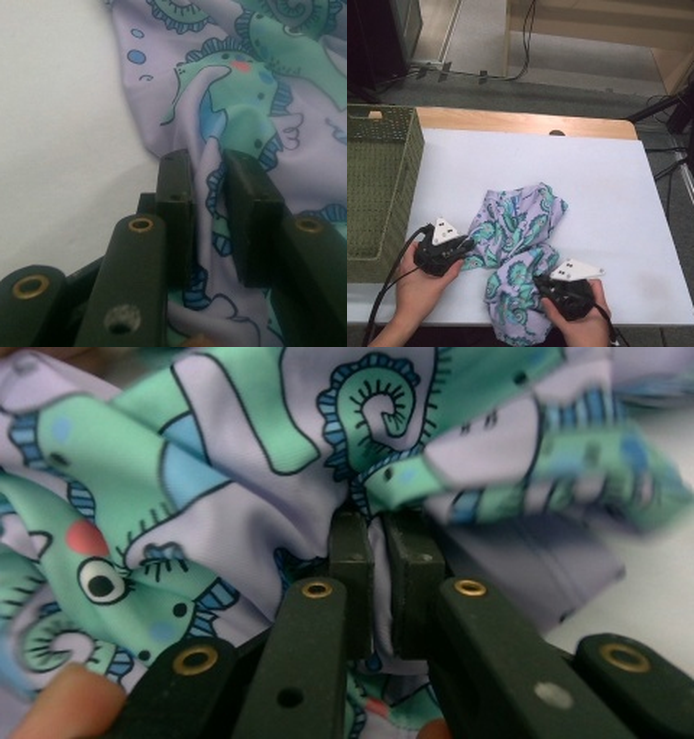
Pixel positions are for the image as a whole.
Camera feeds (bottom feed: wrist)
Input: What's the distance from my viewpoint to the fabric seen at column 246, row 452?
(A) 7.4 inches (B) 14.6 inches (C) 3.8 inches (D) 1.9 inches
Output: C
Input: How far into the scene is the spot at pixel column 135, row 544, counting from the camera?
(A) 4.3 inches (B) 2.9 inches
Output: A
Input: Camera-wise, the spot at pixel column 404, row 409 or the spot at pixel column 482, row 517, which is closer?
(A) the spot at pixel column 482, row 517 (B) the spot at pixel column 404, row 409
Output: A
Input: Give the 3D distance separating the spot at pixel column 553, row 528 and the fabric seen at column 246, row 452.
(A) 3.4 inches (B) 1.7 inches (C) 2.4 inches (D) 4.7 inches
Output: A
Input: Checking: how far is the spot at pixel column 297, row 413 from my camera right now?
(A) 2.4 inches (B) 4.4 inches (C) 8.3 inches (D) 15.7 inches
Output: B
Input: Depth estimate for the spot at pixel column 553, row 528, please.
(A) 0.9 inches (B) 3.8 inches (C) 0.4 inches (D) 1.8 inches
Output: B
